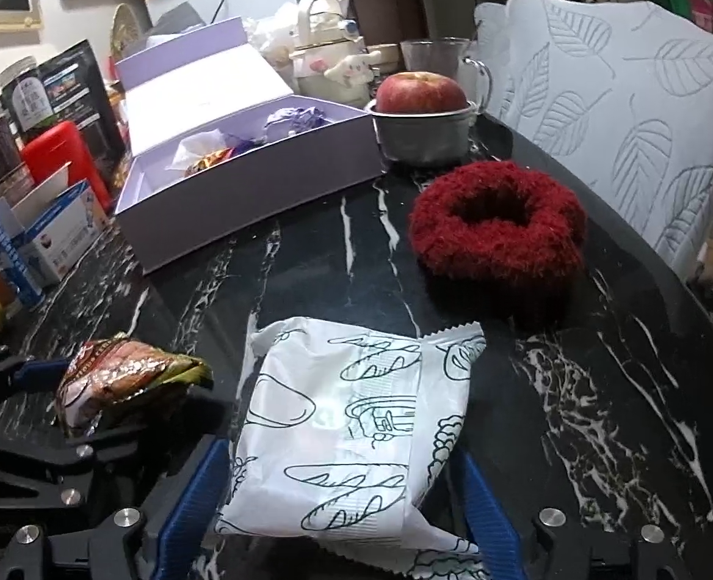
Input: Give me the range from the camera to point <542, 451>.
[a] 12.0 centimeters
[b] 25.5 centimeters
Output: [a] 12.0 centimeters
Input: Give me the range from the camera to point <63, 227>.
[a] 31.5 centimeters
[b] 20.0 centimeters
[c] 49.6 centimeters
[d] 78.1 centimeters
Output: [a] 31.5 centimeters
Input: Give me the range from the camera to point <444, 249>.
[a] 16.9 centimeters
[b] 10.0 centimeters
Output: [a] 16.9 centimeters
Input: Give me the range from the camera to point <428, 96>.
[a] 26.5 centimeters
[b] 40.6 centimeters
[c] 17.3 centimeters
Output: [a] 26.5 centimeters
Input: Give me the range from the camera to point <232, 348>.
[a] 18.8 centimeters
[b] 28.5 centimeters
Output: [a] 18.8 centimeters
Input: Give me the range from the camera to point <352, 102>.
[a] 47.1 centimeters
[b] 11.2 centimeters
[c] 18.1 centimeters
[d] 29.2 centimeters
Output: [a] 47.1 centimeters
